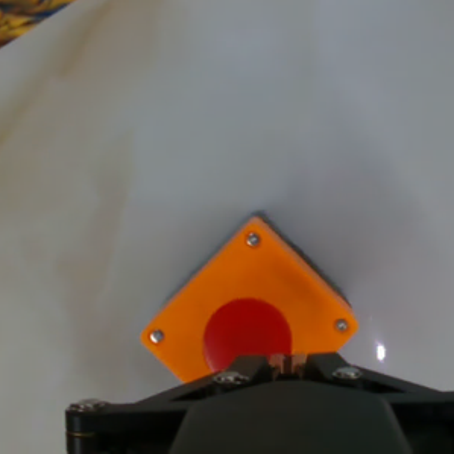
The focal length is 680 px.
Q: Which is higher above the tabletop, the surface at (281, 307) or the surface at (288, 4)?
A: surface at (281, 307)
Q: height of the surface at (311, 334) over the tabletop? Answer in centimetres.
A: 6.7
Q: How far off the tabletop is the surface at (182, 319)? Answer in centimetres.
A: 6.5
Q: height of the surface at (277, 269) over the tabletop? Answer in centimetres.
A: 6.7
